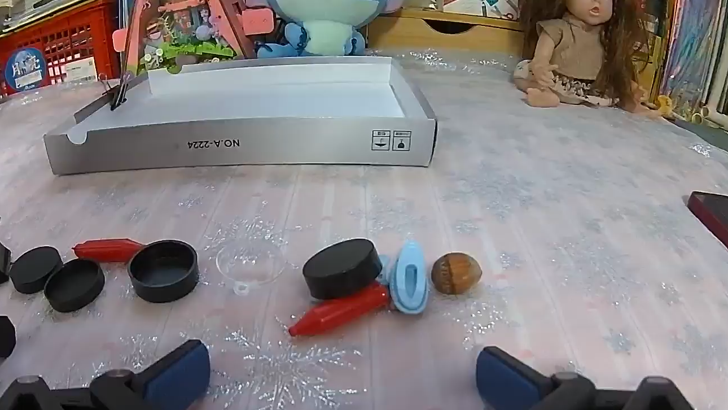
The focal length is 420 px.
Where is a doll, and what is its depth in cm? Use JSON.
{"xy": [584, 34], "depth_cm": 43.7}
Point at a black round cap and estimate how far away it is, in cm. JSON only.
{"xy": [340, 270], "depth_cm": 17.1}
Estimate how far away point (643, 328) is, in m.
0.166
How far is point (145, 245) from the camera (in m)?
0.194
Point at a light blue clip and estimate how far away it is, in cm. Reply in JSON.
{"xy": [408, 286], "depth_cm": 18.1}
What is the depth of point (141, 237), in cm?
21.8
